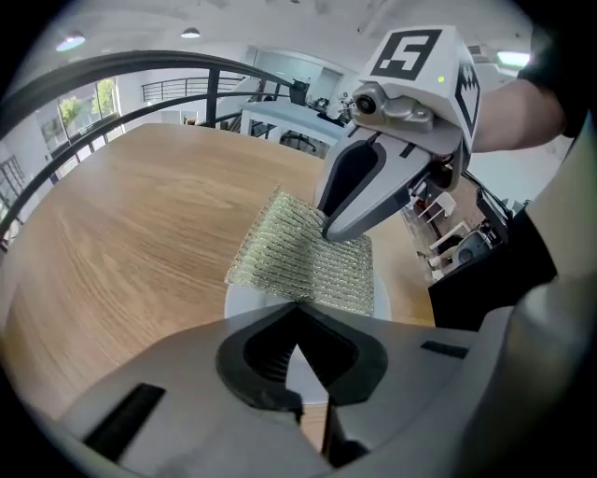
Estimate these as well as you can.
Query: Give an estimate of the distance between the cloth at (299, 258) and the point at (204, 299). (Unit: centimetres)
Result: roughly 8.8cm
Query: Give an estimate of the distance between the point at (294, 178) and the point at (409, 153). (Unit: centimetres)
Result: roughly 18.9cm
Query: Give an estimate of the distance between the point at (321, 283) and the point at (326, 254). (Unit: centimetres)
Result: roughly 2.5cm
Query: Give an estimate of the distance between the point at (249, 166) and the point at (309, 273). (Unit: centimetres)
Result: roughly 21.2cm
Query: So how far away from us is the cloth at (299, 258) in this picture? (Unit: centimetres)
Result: roughly 10.7cm
